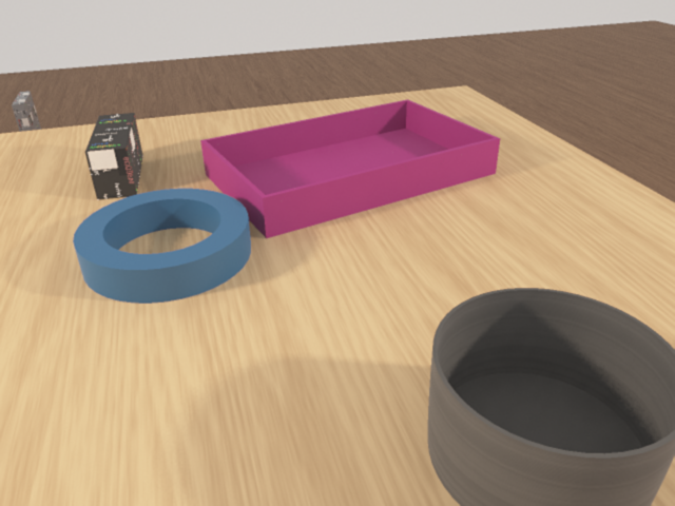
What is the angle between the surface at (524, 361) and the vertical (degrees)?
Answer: 3
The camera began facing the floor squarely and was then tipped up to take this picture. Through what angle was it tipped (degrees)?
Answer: 59
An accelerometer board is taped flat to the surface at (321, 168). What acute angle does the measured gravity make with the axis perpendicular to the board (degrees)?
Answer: 0
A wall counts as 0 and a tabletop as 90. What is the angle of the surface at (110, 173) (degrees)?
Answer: 0
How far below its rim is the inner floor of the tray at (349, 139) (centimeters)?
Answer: 2.8
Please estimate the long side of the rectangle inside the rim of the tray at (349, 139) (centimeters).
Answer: 20.9
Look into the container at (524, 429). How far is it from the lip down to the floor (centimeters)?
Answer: 4.9
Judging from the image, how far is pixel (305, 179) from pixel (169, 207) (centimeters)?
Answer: 12.2
